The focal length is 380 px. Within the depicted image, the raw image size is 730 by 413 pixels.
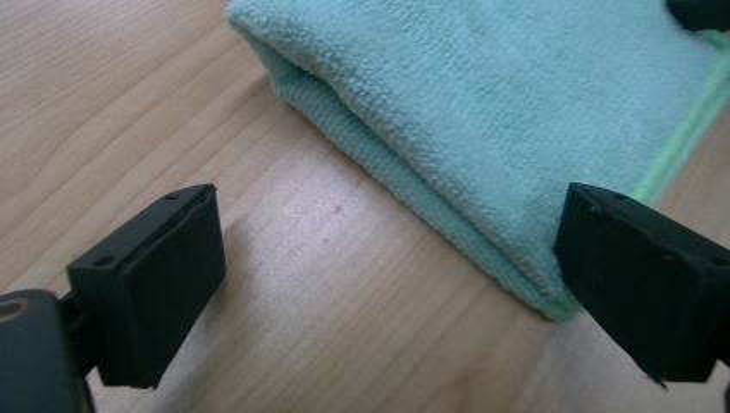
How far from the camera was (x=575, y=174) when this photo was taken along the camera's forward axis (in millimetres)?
99

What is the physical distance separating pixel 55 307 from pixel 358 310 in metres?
0.064

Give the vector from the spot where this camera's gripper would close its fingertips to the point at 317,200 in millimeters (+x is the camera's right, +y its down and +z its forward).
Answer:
(-19, 3, 2)

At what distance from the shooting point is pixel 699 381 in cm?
6.2

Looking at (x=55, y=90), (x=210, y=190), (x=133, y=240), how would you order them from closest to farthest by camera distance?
(x=133, y=240) → (x=210, y=190) → (x=55, y=90)

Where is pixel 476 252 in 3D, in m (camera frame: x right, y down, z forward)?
(0.030, 0.012, 0.102)

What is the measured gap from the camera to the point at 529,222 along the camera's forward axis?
0.092 meters

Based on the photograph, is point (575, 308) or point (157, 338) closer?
point (157, 338)

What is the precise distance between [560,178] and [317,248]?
68 mm

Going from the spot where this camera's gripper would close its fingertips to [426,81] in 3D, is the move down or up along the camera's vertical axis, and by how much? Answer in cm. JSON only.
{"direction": "up", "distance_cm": 2.8}

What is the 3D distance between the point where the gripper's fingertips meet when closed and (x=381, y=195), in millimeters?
4

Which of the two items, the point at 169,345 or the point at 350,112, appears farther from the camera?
the point at 350,112

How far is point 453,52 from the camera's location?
0.104 metres

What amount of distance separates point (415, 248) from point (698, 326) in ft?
0.203

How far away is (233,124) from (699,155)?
155 mm

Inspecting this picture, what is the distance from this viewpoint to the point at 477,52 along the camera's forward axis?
0.349ft

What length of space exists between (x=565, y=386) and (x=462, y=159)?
0.065 metres

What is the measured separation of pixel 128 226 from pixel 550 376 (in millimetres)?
105

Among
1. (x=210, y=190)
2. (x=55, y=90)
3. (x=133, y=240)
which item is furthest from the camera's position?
(x=55, y=90)

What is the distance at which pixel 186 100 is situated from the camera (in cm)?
11.8

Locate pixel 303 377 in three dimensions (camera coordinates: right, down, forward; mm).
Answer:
(-15, 43, 93)

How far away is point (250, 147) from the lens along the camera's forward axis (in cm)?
11.4

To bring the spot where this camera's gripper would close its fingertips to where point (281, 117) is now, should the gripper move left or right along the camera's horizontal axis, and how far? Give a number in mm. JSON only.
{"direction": "left", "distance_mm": 31}

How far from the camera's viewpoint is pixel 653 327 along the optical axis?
0.065 meters

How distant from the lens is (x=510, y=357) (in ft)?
0.323

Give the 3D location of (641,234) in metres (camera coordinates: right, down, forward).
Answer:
(0.050, 0.005, 0.067)
